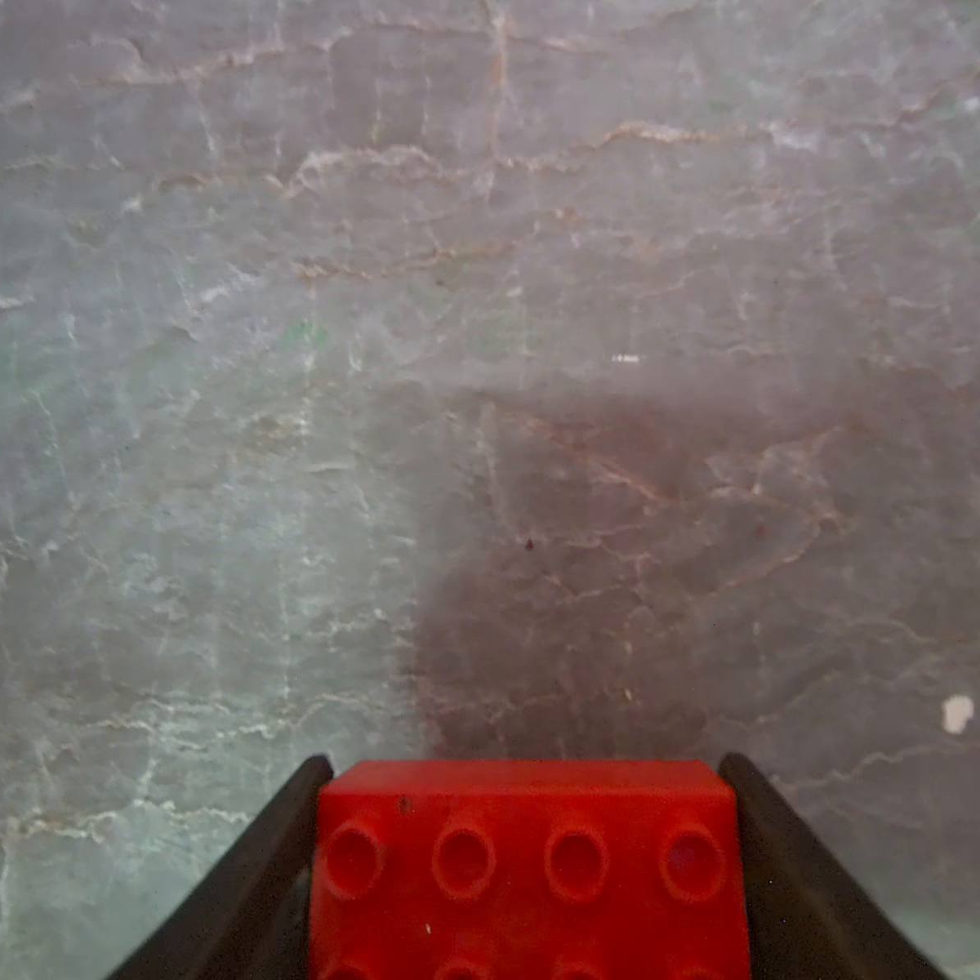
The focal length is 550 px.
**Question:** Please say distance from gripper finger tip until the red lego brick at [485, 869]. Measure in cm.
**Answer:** About 2.4 cm from the red lego brick at [485, 869].

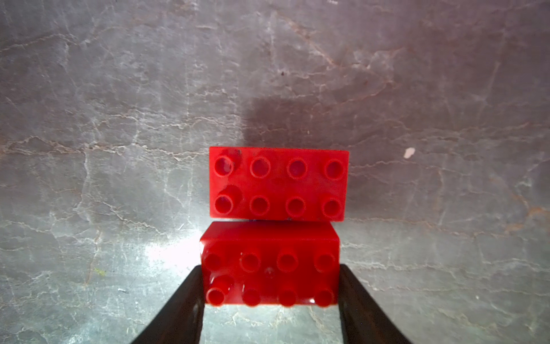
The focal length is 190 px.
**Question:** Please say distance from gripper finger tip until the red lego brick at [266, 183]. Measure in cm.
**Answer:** About 4.5 cm from the red lego brick at [266, 183].

